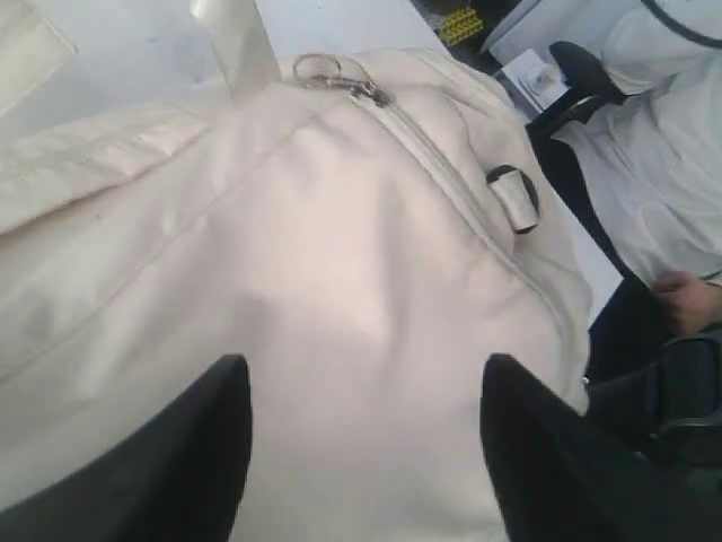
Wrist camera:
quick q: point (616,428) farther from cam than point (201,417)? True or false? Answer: True
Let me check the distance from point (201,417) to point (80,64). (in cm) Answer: About 48.5cm apart.
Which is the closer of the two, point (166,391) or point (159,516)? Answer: Point (159,516) is closer.
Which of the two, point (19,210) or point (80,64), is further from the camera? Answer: That's point (80,64).
